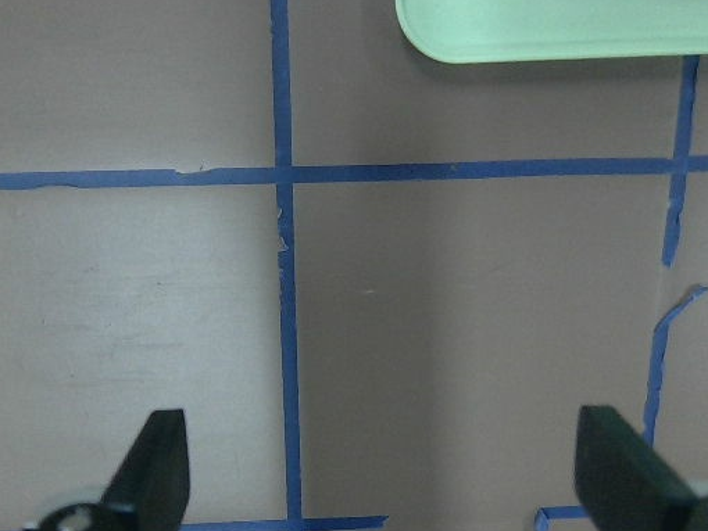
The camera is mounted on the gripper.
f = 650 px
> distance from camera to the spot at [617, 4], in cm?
37.5 cm
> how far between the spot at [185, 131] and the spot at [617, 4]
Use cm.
25.8 cm
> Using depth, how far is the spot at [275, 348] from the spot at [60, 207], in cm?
15.6 cm
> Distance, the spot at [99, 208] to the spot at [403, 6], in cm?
21.3 cm
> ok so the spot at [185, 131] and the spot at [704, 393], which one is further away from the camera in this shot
the spot at [704, 393]
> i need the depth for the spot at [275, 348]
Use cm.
41.3 cm
